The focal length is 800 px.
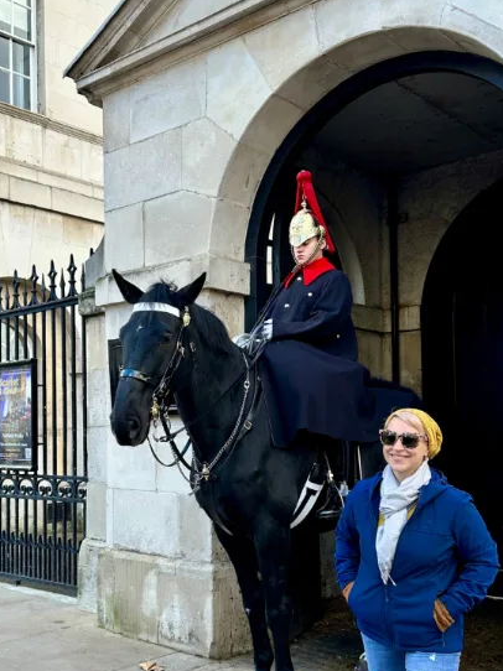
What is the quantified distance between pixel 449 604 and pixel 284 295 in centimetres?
269

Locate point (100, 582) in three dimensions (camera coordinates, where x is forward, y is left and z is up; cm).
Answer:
(635, 123, -202)

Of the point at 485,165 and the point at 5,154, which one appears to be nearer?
the point at 485,165

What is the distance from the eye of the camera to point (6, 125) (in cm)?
1352

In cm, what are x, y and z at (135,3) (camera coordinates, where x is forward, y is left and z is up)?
(633, 90, 256)

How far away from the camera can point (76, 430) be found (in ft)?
24.4

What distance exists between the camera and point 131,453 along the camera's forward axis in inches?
246

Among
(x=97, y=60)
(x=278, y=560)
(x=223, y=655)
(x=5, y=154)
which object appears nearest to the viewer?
(x=278, y=560)

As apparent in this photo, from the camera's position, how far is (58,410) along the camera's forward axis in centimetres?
1334

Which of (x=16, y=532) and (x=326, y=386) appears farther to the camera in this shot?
(x=16, y=532)

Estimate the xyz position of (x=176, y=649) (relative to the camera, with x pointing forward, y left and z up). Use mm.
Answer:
(5727, 549, -2313)

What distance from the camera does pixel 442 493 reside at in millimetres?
2832

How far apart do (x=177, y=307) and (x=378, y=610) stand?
2.00 metres

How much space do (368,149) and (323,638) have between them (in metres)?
4.53

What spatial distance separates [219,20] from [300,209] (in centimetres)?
171

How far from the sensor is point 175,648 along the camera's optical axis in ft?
18.8

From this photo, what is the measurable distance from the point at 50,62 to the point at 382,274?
8.75 metres

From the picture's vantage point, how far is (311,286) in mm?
4931

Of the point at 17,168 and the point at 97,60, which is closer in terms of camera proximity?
the point at 97,60

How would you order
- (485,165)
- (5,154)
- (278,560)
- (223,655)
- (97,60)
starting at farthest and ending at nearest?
(5,154), (485,165), (97,60), (223,655), (278,560)

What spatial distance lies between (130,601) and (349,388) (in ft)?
8.78

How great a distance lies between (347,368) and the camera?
4741 millimetres

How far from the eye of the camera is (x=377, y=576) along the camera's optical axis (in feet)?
9.59
